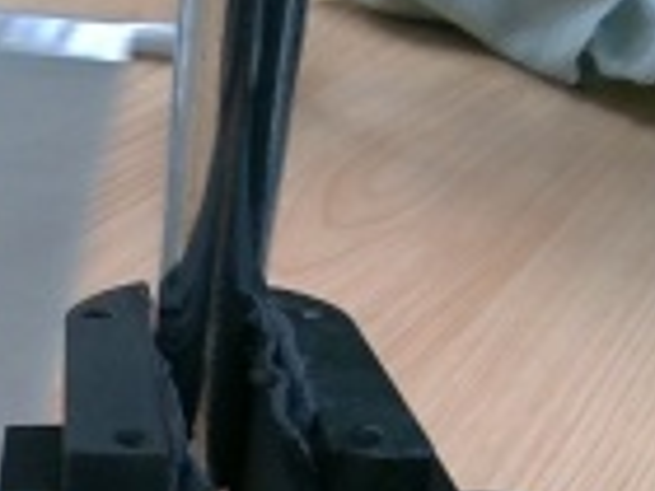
* **the point at (147,91) depth estimate:** 33 centimeters
* **the point at (226,460) depth estimate:** 10 centimeters
* **the point at (460,395) depth estimate:** 24 centimeters
* **the point at (577,479) depth estimate:** 22 centimeters
* **the point at (35,212) depth estimate:** 27 centimeters
* **the point at (245,137) depth estimate:** 9 centimeters
* **the point at (91,395) depth (from camera):** 9 centimeters
